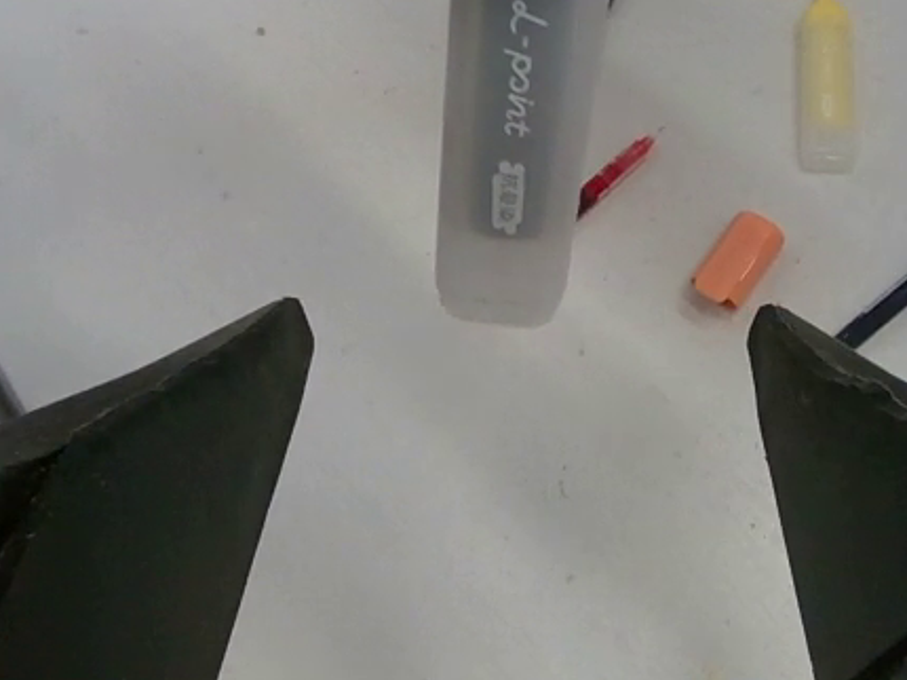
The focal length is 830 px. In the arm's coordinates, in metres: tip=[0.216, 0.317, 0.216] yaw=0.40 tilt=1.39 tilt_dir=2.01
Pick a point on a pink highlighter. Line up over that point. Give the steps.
Pink highlighter: at (530, 1)
Where the gripper would land: (527, 326)
Gap right in the image: about 0.012 m
Gap up in the image: about 0.025 m
Image right, in the arm's axes = (cos(yaw), sin(yaw)) = (cos(0.40), sin(0.40)) = (0.921, 0.389)
Image up, in the arm's axes = (-sin(yaw), cos(yaw)) = (-0.389, 0.921)
Move = gap right * image right + gap up * image up = 0.012 * (0.921, 0.389) + 0.025 * (-0.389, 0.921) = (0.001, 0.028) m
Goal = tip + move = (0.216, 0.317) + (0.001, 0.028) = (0.217, 0.345) m
Length of the move = sqrt(0.001^2 + 0.028^2) = 0.028 m
Lined up to begin with (within 0.02 m)? 0.028 >= 0.02, so no
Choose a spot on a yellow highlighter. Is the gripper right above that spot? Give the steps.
Yellow highlighter: at (825, 83)
Where the gripper would land: (527, 326)
Gap right in the image: about 0.094 m
Gap up in the image: about 0.182 m
Image right, in the arm's axes = (cos(yaw), sin(yaw)) = (cos(0.40), sin(0.40)) = (0.921, 0.389)
Image up, in the arm's axes = (-sin(yaw), cos(yaw)) = (-0.389, 0.921)
Move = gap right * image right + gap up * image up = 0.094 * (0.921, 0.389) + 0.182 * (-0.389, 0.921) = (0.016, 0.204) m
Goal = tip + move = (0.216, 0.317) + (0.016, 0.204) = (0.232, 0.521) m
Length of the move = sqrt(0.016^2 + 0.204^2) = 0.205 m
Lined up (within 0.02 m)? 0.205 >= 0.02, so no
